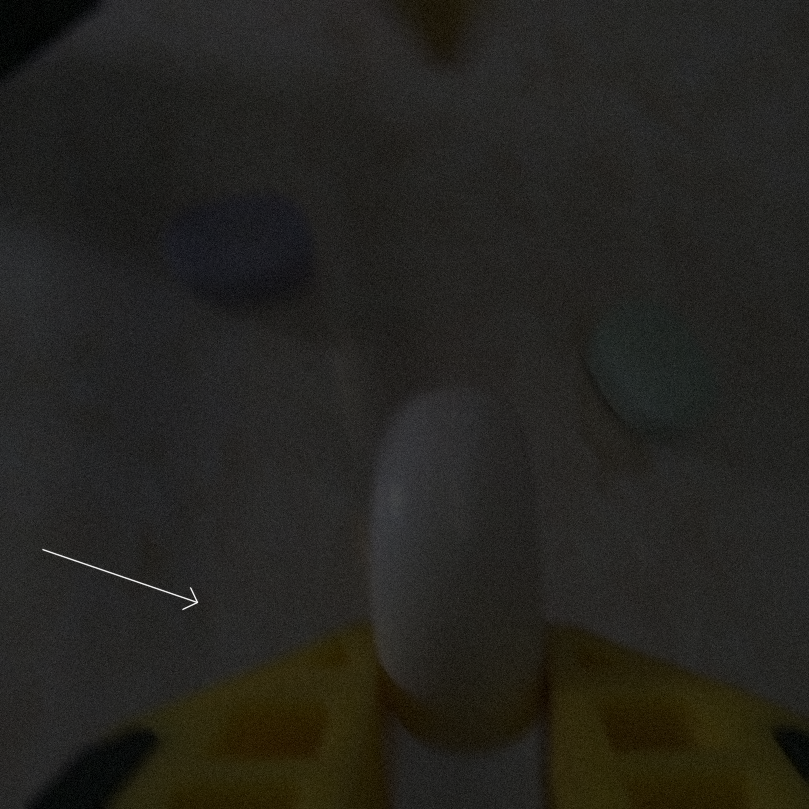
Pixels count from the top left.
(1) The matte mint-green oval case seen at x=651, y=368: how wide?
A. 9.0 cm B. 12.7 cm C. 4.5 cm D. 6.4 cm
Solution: C.
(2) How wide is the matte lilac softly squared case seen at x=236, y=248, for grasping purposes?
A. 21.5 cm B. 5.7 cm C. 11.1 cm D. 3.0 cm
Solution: B.
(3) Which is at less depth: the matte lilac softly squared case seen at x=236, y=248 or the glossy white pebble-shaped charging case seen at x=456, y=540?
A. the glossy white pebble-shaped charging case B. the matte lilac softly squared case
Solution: A.
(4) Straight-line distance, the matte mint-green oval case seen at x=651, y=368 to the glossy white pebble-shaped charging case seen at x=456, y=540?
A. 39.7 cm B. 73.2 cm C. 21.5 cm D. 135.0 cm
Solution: C.
